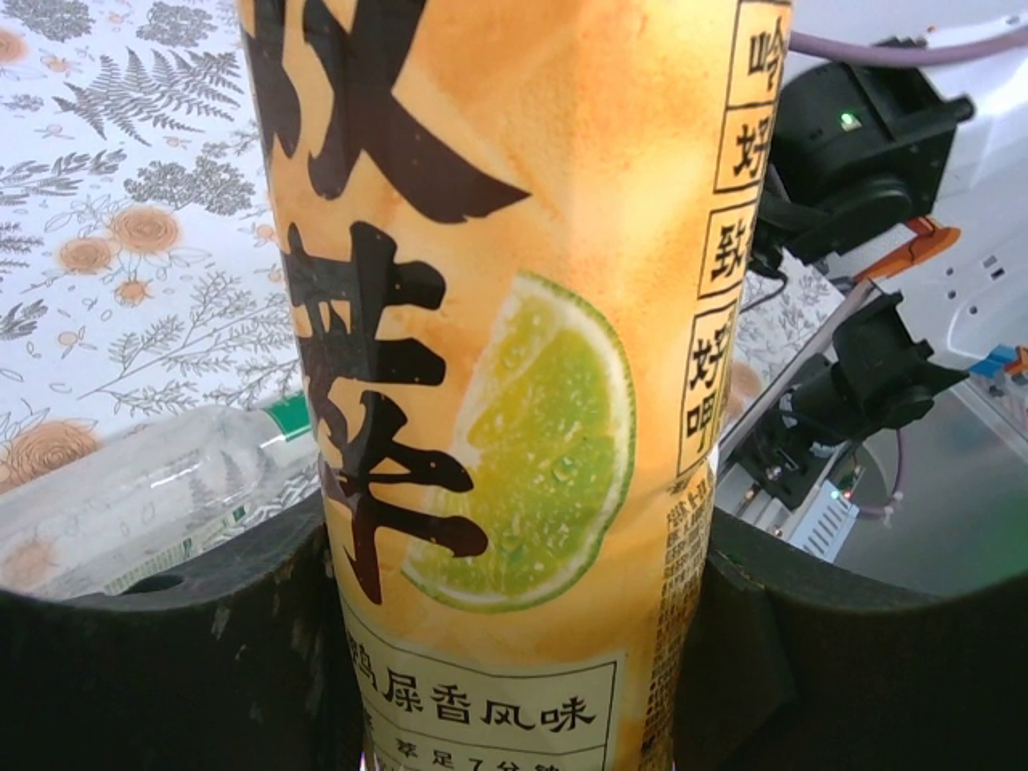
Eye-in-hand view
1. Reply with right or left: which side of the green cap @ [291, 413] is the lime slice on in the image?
right
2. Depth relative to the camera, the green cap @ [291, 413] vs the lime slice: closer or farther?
farther
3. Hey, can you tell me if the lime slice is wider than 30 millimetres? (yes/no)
no
